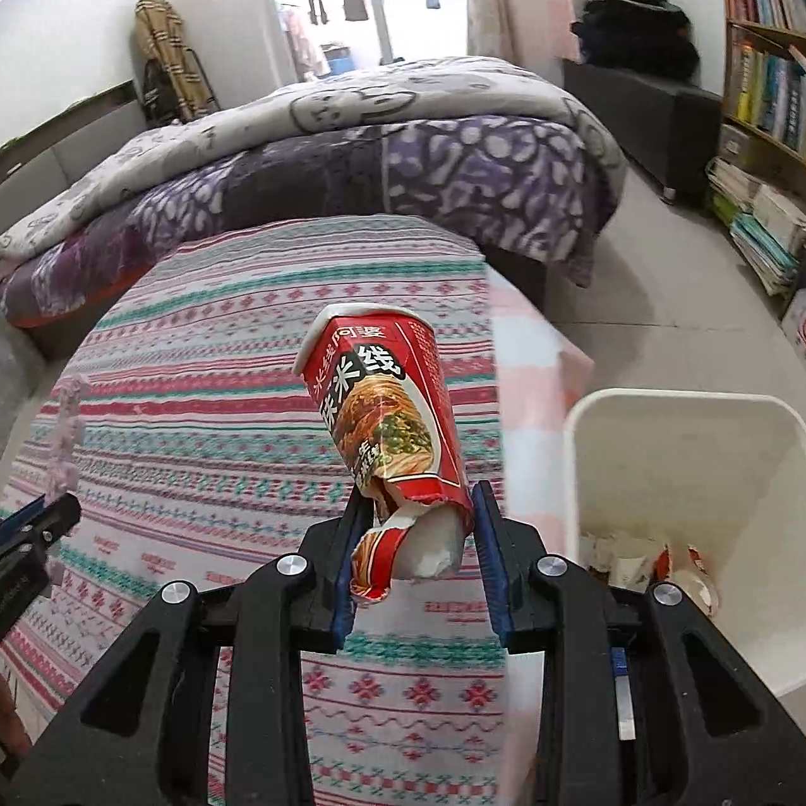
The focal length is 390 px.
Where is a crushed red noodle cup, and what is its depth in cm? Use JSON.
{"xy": [366, 362], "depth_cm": 11.4}
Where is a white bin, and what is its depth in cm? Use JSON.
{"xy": [721, 474], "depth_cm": 26.4}
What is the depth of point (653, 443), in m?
0.263
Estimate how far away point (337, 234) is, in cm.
42.6
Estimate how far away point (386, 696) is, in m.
0.154
